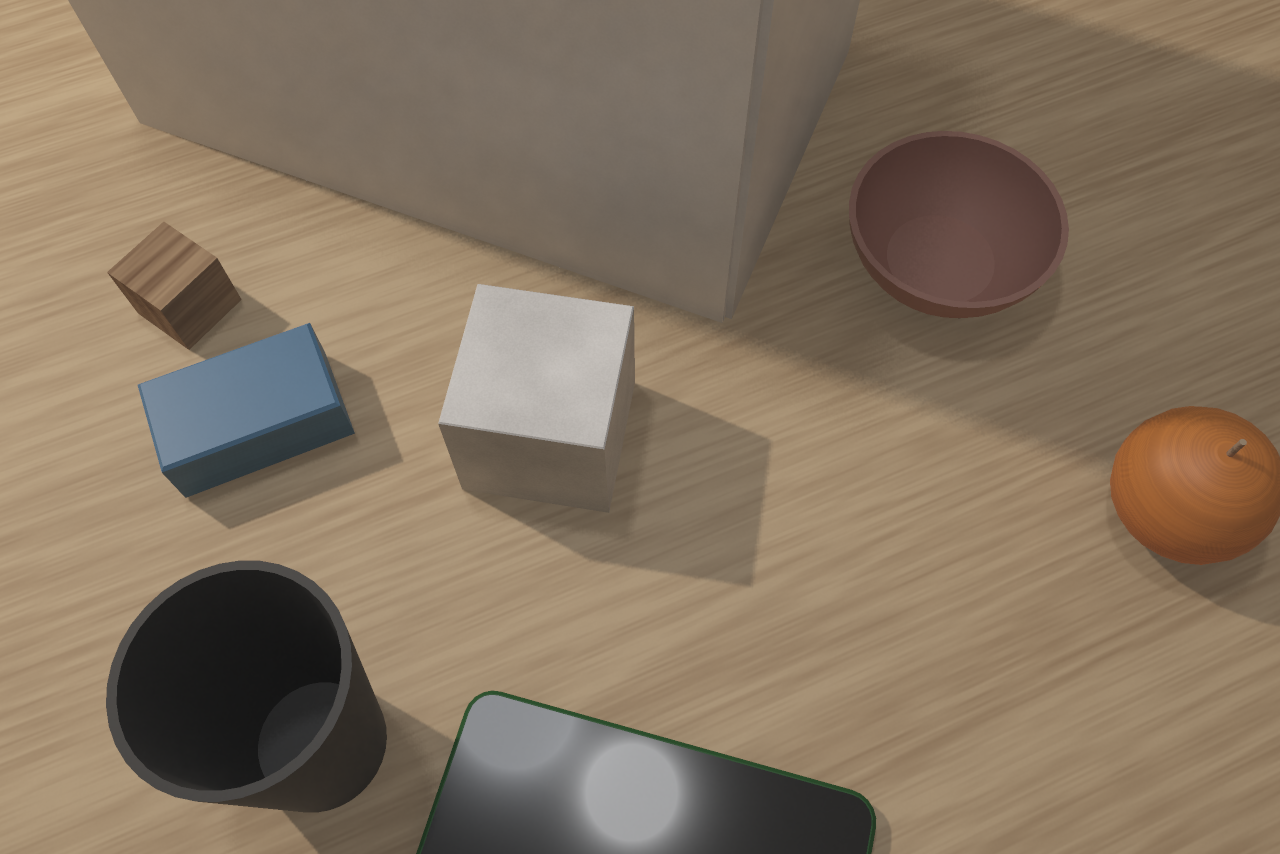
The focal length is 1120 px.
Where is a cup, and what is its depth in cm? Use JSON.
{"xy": [246, 693], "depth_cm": 40.0}
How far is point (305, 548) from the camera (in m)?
0.453
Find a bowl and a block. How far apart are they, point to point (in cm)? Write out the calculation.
Bowl: pixel (956, 223), depth ≈ 51.9 cm
Block: pixel (244, 410), depth ≈ 44.9 cm
Gap across the image ≈ 31.7 cm
Depth gap = 51.9 - 44.9 = 7.0 cm
Total distance = √(gap across the image² + depth gap²) = √(31.7² + 7.0²) = 32.5 cm
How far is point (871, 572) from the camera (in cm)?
44.8
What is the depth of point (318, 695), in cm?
42.3
